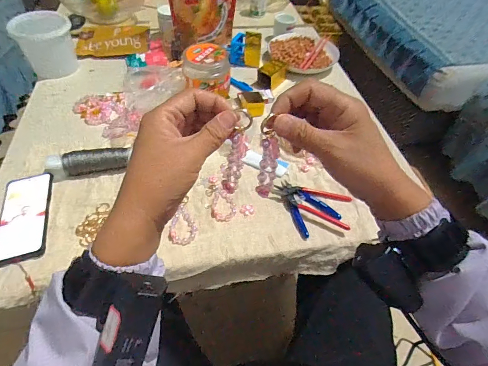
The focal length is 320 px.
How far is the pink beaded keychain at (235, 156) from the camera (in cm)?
31.1
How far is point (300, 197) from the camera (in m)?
0.56
